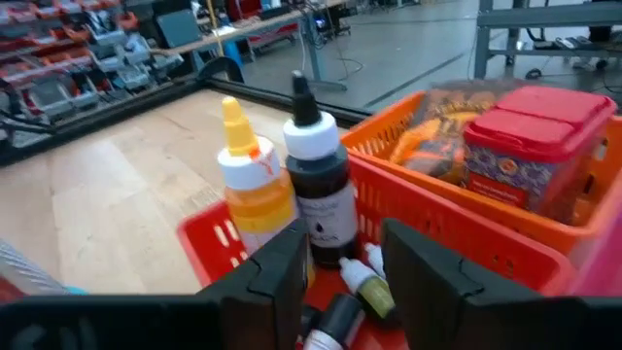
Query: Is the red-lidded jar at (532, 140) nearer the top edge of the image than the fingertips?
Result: Yes.
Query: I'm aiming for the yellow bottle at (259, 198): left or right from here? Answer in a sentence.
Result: To center on the yellow bottle at (259, 198), the arm must translate left.
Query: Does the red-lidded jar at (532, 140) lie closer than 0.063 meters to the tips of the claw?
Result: no
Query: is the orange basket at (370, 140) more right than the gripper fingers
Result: yes
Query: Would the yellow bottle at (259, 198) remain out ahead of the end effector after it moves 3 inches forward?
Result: no
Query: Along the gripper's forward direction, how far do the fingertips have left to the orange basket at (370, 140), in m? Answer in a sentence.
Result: For the fingertips to be even with the orange basket at (370, 140), the arm must advance 0.141 meters.
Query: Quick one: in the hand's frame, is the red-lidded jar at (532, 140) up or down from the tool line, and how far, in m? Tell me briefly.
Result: You'd move 0.023 meters up.
